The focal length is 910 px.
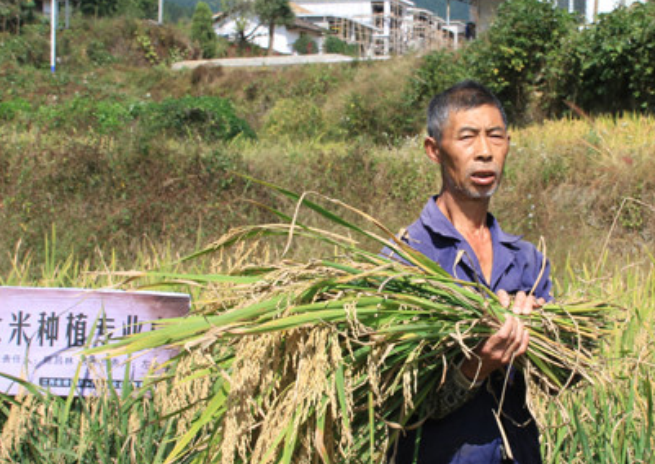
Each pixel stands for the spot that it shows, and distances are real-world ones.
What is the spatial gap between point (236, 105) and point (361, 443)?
921 inches

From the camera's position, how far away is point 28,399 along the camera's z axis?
10.6 ft

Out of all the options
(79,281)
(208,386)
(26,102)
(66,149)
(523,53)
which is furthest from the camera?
(26,102)

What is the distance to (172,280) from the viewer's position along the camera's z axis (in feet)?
6.06

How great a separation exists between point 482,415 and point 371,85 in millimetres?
18770

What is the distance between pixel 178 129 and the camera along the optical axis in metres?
14.4

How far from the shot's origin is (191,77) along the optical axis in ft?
92.3

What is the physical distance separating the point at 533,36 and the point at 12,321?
1313 cm

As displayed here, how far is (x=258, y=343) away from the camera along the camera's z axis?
5.60 feet

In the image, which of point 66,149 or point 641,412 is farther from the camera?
point 66,149

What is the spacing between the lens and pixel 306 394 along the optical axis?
1.65 meters

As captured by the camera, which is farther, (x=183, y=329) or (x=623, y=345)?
(x=623, y=345)

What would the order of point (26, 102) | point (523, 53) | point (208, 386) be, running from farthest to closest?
point (26, 102)
point (523, 53)
point (208, 386)

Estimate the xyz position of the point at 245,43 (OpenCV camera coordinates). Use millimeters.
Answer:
(-4104, -9628, 47112)

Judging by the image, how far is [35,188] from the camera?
914 centimetres

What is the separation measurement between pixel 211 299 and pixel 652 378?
197 centimetres

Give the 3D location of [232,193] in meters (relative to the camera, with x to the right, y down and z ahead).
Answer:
(-0.92, -0.38, 9.13)

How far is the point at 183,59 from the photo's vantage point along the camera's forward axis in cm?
3596

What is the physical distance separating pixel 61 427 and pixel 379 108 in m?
15.4

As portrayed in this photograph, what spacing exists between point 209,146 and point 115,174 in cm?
207

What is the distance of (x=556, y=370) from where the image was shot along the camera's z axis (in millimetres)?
1905

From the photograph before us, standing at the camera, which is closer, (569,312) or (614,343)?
(569,312)

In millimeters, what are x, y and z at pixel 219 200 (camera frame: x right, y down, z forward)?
(-1050, -315, 9148)
